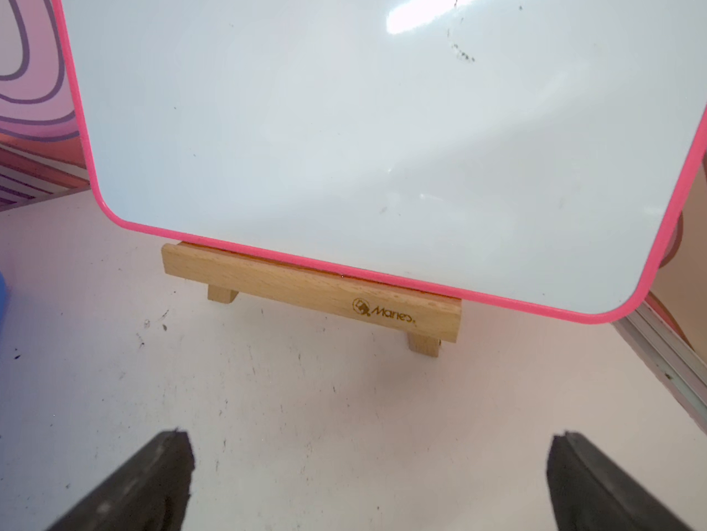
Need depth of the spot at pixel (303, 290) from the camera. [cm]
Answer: The distance between the lens and the spot at pixel (303, 290) is 22.3cm.
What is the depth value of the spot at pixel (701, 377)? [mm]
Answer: The depth of the spot at pixel (701, 377) is 251mm.
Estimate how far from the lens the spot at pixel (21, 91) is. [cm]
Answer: The depth of the spot at pixel (21, 91) is 35.2cm.
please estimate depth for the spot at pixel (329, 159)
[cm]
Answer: The spot at pixel (329, 159) sits 20.6cm from the camera.
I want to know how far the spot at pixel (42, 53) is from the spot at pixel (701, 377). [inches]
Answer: Straight-line distance, the spot at pixel (42, 53) to the spot at pixel (701, 377): 23.0in.
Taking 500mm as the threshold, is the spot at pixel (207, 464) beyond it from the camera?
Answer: No.
